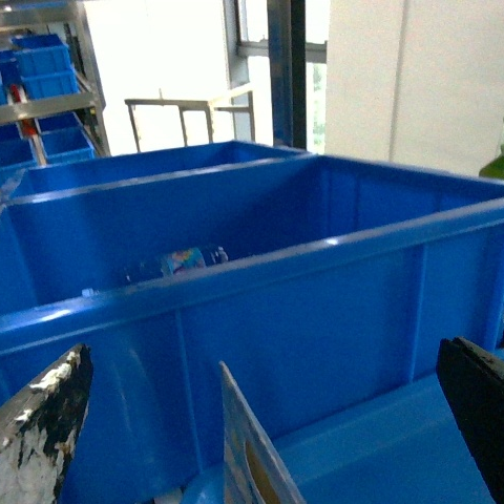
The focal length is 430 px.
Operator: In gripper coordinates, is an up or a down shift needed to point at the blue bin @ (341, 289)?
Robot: Go down.
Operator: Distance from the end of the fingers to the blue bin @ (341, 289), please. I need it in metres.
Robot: The blue bin @ (341, 289) is 0.214m away.
